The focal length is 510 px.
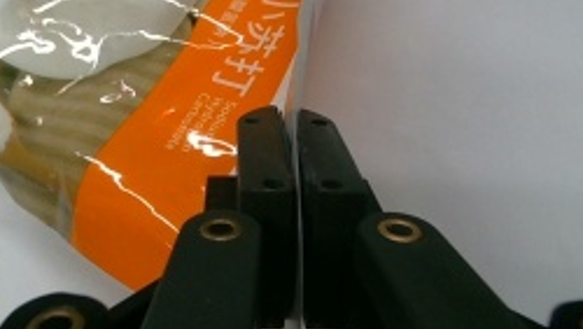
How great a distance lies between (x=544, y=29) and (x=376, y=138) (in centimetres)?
7.4

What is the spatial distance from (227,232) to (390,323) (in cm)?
2.5

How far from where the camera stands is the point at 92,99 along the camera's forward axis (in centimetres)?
15.1

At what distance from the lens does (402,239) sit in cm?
7.2

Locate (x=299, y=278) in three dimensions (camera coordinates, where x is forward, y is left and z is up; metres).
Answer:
(0.086, -0.001, -0.019)

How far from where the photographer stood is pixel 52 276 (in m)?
0.155

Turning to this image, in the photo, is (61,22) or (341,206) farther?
(61,22)

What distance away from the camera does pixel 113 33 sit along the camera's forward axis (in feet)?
0.531

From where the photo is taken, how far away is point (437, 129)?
0.553 feet

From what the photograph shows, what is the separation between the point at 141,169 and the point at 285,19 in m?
0.069

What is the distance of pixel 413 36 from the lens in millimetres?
190

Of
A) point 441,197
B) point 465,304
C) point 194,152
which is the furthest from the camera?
point 441,197

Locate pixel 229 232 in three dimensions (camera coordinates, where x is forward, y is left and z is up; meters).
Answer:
(0.074, 0.009, -0.010)

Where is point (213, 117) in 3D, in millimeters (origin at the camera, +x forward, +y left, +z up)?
(137, 22, 13)

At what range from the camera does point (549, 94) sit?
0.171m

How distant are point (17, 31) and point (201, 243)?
0.446 feet

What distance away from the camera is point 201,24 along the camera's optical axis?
0.164 m

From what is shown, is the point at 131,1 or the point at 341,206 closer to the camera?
the point at 341,206

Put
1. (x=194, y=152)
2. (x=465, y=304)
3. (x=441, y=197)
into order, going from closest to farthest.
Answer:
(x=465, y=304), (x=194, y=152), (x=441, y=197)

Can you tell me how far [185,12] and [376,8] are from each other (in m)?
0.076

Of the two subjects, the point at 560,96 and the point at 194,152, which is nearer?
the point at 194,152

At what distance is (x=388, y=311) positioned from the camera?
64mm

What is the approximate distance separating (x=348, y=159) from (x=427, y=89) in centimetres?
9.7
